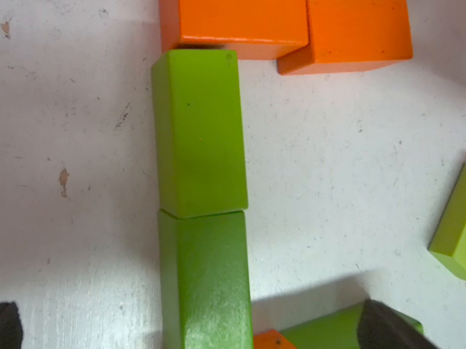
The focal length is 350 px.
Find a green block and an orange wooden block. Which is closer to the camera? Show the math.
Green block: at (196, 79), depth ≈ 13.3 cm
Orange wooden block: at (360, 28), depth ≈ 15.8 cm
Compare the depths: 13.3 < 15.8
Closer: green block
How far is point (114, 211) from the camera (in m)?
0.148
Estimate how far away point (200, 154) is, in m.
0.132
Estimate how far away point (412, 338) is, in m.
0.077
